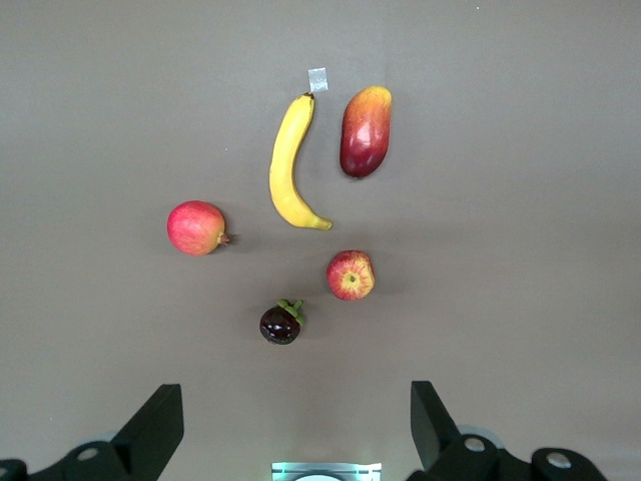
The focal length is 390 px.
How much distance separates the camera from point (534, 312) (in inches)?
23.98

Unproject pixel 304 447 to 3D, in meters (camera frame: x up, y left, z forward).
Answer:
(-0.358, 0.033, 0.683)

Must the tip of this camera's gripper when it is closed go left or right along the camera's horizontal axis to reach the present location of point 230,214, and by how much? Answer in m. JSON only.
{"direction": "left", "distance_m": 0.129}

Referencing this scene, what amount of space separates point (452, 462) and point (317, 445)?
2.156ft

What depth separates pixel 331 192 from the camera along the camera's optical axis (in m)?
0.57

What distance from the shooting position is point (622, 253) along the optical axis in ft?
1.91

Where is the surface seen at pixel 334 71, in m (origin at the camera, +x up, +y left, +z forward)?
(0.238, -0.014, 0.531)

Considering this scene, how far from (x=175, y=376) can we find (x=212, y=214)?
30.3 cm

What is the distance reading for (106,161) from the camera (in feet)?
1.87

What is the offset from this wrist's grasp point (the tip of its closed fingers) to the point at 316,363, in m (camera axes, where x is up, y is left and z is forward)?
(-0.133, 0.001, 0.477)

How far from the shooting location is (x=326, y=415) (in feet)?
2.18

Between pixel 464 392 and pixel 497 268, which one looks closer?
pixel 497 268

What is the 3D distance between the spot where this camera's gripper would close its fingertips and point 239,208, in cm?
44.9

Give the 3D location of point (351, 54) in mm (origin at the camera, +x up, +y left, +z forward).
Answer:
(259, -37, 525)

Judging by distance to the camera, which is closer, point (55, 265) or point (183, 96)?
point (183, 96)

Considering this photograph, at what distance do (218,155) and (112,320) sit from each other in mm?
326

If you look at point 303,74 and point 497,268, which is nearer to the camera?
point 303,74

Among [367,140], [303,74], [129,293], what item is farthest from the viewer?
[129,293]

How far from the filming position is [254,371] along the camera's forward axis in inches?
25.52

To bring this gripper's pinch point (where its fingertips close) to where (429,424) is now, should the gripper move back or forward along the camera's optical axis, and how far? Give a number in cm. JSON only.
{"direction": "back", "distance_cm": 4.3}

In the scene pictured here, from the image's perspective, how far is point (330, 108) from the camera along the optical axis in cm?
54.3

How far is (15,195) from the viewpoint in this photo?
1.920ft

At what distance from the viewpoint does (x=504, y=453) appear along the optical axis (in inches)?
4.16

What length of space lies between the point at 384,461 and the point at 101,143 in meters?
0.70

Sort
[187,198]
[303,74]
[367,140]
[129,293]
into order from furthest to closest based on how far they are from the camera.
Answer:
[129,293] > [187,198] > [303,74] > [367,140]

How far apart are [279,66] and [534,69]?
1.140 ft

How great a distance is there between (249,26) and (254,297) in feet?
1.28
